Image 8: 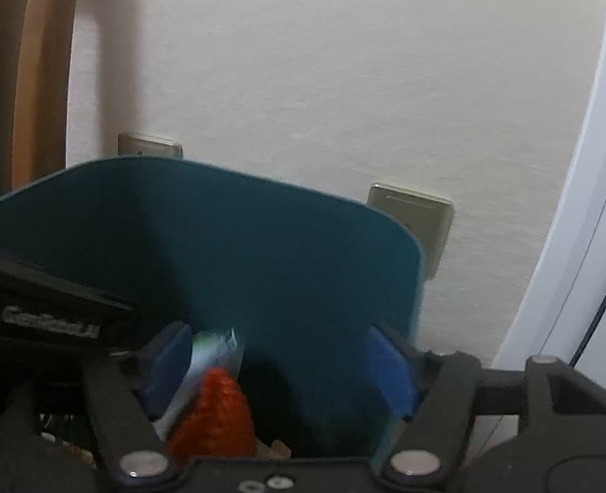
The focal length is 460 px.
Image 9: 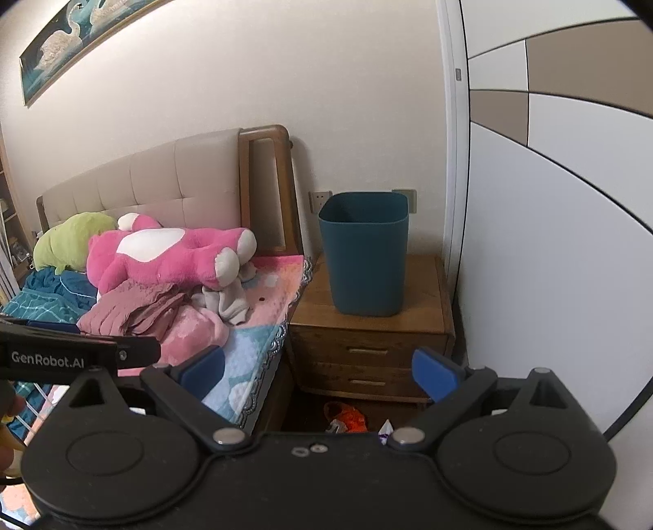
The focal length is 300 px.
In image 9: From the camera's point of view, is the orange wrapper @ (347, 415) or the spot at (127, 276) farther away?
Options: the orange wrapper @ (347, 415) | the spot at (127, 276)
the orange wrapper @ (347, 415)
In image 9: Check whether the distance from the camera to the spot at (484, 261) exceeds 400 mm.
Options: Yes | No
Yes
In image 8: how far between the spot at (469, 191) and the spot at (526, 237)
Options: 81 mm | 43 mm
81 mm
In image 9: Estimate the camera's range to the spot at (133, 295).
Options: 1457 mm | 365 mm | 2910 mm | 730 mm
730 mm
